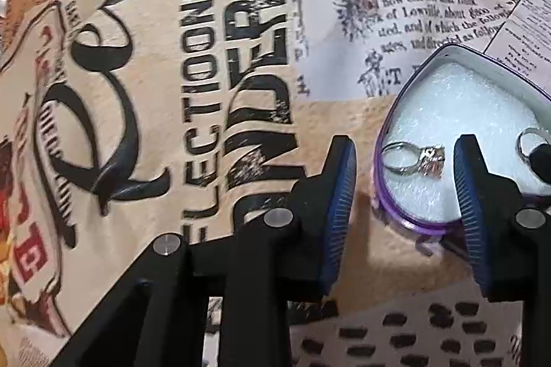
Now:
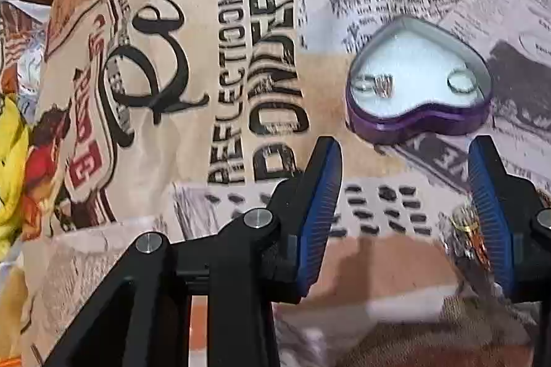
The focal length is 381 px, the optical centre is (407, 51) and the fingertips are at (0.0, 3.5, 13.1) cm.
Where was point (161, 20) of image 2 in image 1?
[103, 49]
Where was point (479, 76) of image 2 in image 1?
out of view
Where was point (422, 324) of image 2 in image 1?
out of view
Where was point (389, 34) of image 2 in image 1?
[428, 70]
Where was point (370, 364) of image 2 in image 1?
out of view
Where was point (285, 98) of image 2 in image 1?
[283, 186]
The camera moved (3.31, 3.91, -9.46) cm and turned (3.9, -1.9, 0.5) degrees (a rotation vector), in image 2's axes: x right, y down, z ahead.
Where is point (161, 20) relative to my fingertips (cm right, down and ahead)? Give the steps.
Same point in image 1: (103, 49)
Lens distortion: too large to triangulate
Depth by eye ≈ 27.6 cm
Right of the camera ≈ -21.1 cm
Down from the camera ≈ -2.7 cm
Offset = (right, down, depth) - fingertips = (-21.1, -2.7, 27.6) - (0.0, 3.5, 13.1) = (-21.1, -6.2, 14.5) cm
Is that point where the fingertips would close? no
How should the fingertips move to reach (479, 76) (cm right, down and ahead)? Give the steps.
Same point in image 1: out of view, so can't triangulate
Depth by eye ≈ 27.1 cm
Right of the camera = (x - centre x) · depth / focal length = (479 - 407) · 27.1 / 381 = 5.1 cm
Down from the camera = (y - centre y) · depth / focal length = (76 - 51) · 27.1 / 381 = 1.8 cm
Offset = (right, down, depth) - fingertips = (5.1, 1.8, 27.1) - (0.0, 3.5, 13.1) = (5.1, -1.7, 14.0) cm
Is that point where the fingertips would close? no
